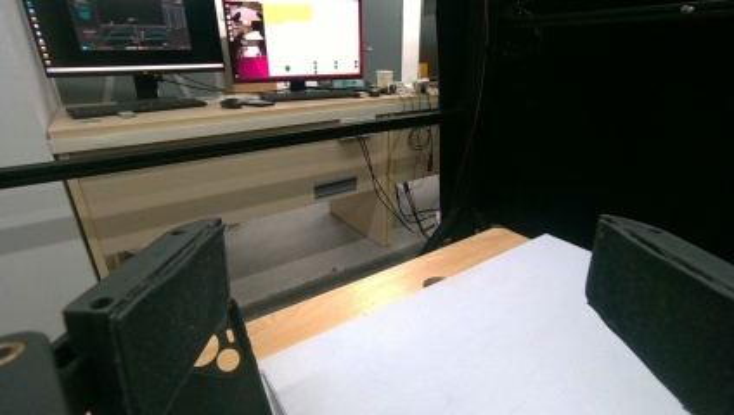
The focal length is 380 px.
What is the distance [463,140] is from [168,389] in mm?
1560

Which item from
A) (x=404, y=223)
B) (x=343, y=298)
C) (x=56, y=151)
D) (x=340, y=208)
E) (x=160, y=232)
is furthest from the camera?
(x=340, y=208)

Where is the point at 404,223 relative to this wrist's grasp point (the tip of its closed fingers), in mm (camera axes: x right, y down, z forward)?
(179, 82, 1864)

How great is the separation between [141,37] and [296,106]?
0.634m

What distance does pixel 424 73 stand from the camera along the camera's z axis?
77.12 inches

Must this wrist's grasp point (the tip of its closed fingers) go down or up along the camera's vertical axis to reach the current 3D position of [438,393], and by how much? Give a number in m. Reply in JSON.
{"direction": "down", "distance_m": 0.177}

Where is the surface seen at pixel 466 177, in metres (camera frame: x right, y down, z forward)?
(0.414, -0.125, 1.582)

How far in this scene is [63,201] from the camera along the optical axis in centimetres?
109.1

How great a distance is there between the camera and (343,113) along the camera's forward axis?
1.499 meters

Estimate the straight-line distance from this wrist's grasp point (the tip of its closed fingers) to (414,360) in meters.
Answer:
0.339

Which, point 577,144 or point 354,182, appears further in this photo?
point 354,182

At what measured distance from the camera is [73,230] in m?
1.126

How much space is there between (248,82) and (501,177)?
1.197 metres

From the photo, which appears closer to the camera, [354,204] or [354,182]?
[354,182]

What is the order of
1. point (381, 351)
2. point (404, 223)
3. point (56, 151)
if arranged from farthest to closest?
1. point (404, 223)
2. point (56, 151)
3. point (381, 351)

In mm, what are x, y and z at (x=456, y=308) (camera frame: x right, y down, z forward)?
(115, 133, 491)

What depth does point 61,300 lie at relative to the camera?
116.1 cm

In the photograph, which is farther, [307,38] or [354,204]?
[354,204]

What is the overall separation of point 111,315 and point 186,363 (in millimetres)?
24

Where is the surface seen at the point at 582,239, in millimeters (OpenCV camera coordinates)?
(803, 122, 1400)

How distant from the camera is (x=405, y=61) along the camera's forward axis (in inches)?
146.66

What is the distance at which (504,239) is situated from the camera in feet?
2.332

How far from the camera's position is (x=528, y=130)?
4.918 ft

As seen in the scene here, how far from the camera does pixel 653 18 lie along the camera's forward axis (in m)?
0.992

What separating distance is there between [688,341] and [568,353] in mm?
410

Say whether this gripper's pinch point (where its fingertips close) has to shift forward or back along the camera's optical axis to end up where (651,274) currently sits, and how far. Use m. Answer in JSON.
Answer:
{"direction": "back", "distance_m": 0.039}

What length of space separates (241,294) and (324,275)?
0.361 meters
